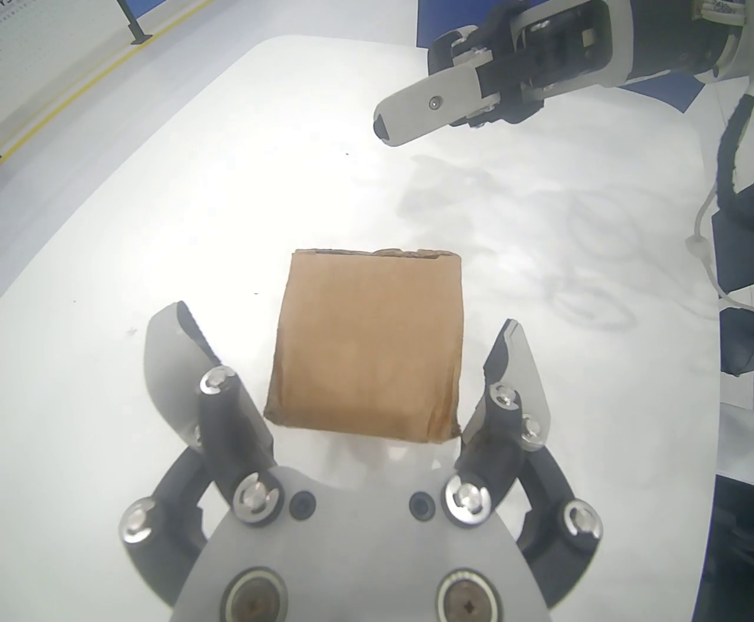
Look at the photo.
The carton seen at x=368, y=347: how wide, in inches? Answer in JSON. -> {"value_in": 3.1}
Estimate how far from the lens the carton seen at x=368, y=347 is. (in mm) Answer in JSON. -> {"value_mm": 118}
